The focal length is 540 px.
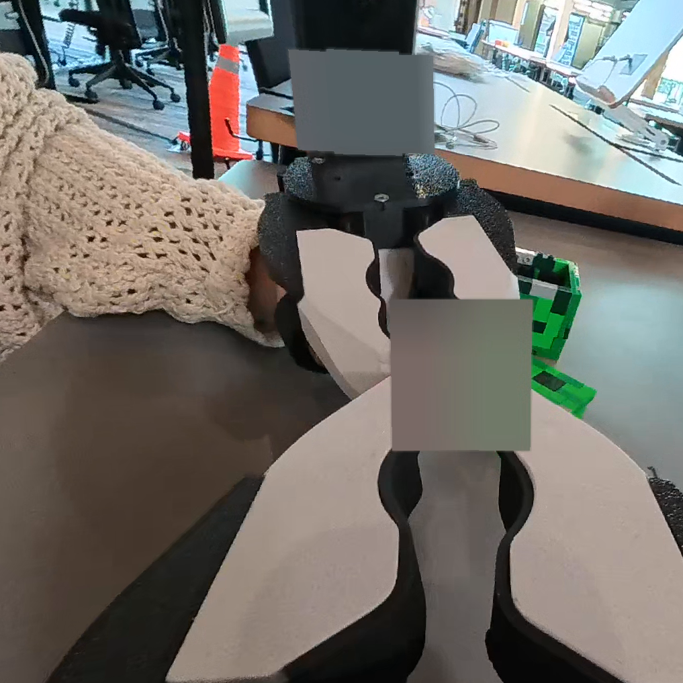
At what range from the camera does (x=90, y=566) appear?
192mm

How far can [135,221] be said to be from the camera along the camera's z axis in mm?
332

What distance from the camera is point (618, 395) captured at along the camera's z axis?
31.6 centimetres

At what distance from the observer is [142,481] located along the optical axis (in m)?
0.228

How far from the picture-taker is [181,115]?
4.220 metres

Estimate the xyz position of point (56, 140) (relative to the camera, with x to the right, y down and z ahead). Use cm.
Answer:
(-15.0, -10.4, 37.1)

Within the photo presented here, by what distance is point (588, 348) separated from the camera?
0.369 m

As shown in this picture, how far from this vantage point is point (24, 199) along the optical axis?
0.362 metres

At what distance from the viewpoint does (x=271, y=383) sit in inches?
11.65

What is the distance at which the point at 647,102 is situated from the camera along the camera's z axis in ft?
15.657
